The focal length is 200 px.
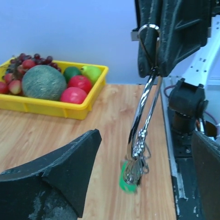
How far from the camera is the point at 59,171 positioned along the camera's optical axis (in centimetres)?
8.9

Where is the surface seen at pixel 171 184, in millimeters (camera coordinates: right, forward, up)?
(135, 416, -165)

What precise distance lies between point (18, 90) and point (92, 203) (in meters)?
0.407

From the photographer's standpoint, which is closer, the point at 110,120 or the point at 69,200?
the point at 69,200

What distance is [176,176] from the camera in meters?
0.430

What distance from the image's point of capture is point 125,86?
0.735 metres

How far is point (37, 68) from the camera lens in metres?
0.605

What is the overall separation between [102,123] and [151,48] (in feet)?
1.547

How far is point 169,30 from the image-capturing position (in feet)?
0.406

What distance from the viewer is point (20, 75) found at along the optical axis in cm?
65.8

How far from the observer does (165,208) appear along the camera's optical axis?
1.239 ft

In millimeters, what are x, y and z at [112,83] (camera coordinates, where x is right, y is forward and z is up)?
(14, 755, 97)

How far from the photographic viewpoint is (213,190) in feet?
0.306

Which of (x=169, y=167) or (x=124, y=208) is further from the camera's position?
(x=169, y=167)

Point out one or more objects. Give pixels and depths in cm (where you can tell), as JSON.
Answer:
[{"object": "yellow fruit tray", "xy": [35, 107], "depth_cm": 61.5}, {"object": "green tag", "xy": [125, 185]}, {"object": "keyring", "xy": [145, 98]}, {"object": "keys", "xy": [136, 162]}]

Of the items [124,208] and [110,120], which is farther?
[110,120]

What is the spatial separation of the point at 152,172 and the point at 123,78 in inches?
18.20

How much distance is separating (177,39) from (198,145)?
77 mm
